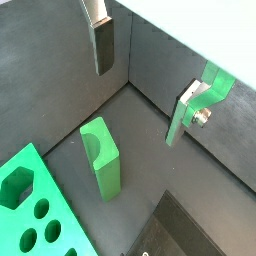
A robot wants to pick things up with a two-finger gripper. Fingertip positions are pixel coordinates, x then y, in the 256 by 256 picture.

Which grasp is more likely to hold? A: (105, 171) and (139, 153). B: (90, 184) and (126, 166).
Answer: B

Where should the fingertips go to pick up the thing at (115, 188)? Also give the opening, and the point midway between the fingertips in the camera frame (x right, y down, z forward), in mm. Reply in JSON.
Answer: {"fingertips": [[79, 160], [118, 143]], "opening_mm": 62, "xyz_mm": [-39, 26, 241]}

